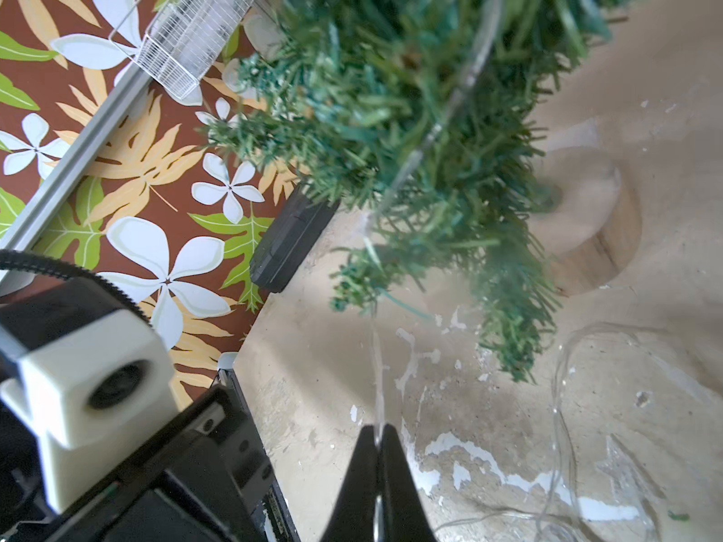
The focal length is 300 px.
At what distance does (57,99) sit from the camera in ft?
1.805

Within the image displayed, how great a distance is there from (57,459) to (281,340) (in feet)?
1.509

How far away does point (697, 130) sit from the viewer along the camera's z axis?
20.5cm

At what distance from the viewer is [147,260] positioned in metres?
0.644

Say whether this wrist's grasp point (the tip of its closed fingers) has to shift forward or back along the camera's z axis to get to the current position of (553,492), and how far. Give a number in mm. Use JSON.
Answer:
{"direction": "forward", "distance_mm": 85}

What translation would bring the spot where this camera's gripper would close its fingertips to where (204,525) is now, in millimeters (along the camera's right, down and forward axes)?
(-69, 46, 32)

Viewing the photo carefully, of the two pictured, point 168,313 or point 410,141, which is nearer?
point 410,141

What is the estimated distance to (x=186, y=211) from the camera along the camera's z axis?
671 mm

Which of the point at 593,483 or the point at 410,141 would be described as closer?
the point at 410,141

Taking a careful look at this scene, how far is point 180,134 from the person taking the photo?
0.650 m

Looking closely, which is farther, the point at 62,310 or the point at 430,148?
the point at 62,310

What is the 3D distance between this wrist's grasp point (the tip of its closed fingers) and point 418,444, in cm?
19.7

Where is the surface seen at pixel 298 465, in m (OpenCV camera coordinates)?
(-0.076, 0.220, 0.375)

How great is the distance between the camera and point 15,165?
53.4cm

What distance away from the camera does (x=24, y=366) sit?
94 mm

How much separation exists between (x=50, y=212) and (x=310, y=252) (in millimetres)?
436

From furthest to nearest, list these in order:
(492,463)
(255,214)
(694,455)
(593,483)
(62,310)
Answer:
(255,214), (492,463), (593,483), (694,455), (62,310)

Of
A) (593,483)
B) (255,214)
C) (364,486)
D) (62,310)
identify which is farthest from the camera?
(255,214)

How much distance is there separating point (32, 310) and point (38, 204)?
0.616m

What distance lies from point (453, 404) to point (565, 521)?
0.320 feet

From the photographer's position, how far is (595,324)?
0.661ft

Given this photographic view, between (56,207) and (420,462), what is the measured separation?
685 millimetres

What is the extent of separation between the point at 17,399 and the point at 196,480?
0.227 ft

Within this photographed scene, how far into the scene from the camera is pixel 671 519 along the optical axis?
0.142 m

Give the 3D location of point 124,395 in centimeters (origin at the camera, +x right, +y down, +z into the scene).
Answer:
(-8.6, 4.2, 11.5)

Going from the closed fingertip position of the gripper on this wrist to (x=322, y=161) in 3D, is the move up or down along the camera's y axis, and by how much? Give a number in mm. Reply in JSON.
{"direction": "up", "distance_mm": 88}

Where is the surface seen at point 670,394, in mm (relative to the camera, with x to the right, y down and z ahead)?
(171, 64, 159)
